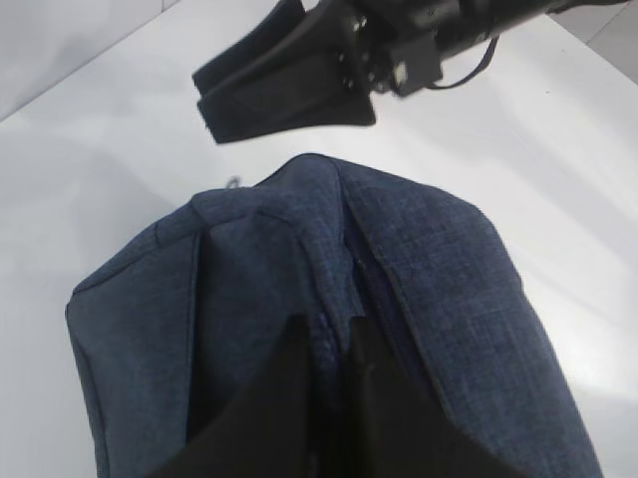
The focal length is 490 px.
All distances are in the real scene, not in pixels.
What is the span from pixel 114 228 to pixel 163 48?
160mm

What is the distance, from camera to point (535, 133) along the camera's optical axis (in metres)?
0.510

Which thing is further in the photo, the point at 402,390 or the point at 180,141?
the point at 180,141

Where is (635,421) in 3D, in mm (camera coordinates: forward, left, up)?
(400, -256, -161)

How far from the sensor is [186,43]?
408mm

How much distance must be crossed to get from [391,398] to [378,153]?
1.188 feet

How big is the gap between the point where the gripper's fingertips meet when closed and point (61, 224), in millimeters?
267

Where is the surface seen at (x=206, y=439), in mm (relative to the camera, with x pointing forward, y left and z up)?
(70, 16, -31)

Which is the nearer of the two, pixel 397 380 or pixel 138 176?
pixel 397 380

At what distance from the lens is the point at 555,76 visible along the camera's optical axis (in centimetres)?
56.3

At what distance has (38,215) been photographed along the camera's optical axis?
0.321m

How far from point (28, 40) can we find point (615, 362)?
504mm

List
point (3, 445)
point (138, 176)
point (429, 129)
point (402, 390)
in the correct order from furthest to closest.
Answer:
point (429, 129)
point (138, 176)
point (3, 445)
point (402, 390)

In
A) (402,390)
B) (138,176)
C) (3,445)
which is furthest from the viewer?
(138,176)

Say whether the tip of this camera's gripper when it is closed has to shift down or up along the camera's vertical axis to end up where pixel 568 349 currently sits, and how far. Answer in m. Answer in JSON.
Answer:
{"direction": "down", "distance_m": 0.072}

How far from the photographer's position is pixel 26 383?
281 mm

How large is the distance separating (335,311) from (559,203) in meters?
0.445

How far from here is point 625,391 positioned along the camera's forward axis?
0.409m

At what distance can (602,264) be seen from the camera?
1.515ft

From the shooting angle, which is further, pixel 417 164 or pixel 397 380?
pixel 417 164

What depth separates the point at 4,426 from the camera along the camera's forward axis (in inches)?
10.61

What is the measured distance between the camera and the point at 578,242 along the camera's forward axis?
46.4 centimetres

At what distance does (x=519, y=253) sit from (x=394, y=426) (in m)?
0.399

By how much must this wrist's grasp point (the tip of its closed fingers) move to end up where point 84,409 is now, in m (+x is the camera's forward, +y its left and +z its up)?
(0.163, 0.137, -0.075)

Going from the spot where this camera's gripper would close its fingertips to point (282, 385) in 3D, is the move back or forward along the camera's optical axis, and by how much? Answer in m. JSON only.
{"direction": "back", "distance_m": 0.037}

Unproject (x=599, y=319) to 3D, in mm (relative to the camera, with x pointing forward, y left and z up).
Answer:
(433, -245, -84)

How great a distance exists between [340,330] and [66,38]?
0.333 metres
